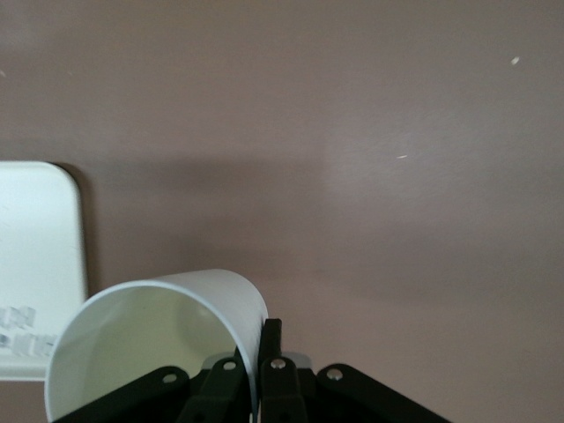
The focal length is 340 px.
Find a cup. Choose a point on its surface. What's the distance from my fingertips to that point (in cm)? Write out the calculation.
Where the fingertips would meet: pixel (261, 337), depth ~ 16.4 cm
Cup: pixel (139, 326), depth ~ 17.2 cm
Ahead = object depth - fingertip depth = 17.2 - 16.4 = 0.8 cm
Right of the fingertips ~ -6.2 cm
Down from the fingertips ~ -0.2 cm
Straight-line distance = sqrt(ahead**2 + right**2 + down**2) = sqrt(0.8**2 + (-6.2)**2 + (-0.2)**2) = 6.3 cm
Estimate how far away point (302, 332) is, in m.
0.338
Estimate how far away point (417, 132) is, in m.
0.310
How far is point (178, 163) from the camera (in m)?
0.322
